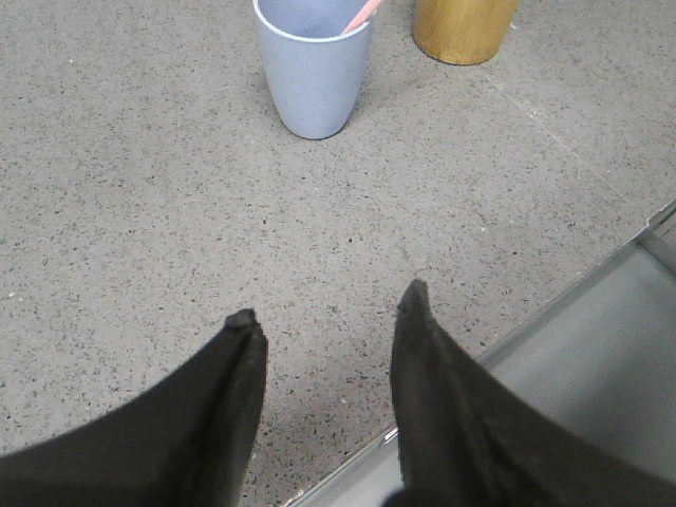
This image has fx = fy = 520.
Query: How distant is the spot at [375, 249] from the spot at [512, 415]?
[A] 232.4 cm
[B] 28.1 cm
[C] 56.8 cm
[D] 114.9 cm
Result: [B] 28.1 cm
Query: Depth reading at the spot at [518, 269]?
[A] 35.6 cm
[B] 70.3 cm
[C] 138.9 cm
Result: [A] 35.6 cm
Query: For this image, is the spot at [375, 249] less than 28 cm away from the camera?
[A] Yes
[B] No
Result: [B] No
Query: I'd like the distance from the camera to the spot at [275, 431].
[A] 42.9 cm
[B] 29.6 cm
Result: [B] 29.6 cm
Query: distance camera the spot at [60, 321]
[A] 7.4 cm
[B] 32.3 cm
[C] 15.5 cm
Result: [B] 32.3 cm
